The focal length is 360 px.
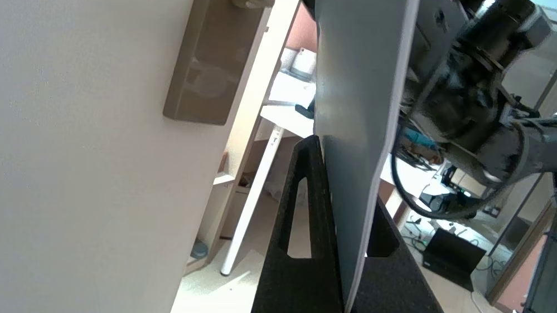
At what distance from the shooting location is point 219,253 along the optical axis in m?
1.598

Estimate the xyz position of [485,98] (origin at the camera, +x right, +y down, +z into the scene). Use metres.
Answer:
(0.167, -0.046, 0.288)

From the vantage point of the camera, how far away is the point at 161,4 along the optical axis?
342mm

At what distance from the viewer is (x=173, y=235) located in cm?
49.9

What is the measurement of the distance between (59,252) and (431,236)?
2.321m

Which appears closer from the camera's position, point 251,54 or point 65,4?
point 65,4

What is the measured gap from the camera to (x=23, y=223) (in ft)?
1.171

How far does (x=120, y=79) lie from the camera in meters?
0.351

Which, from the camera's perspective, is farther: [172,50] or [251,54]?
[251,54]

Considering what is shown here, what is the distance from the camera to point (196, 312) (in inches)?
49.78

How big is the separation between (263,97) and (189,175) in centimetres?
74.0

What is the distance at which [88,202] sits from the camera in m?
0.392

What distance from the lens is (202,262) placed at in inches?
57.39

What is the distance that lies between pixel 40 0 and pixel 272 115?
90.9 cm

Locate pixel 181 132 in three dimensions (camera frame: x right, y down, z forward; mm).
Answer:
(-112, -27, 425)

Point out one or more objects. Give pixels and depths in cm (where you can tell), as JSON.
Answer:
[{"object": "tall backplate", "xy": [212, 63], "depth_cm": 38.5}, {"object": "sign", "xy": [362, 97]}]

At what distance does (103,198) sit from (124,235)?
0.065 metres

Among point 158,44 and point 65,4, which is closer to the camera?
point 65,4
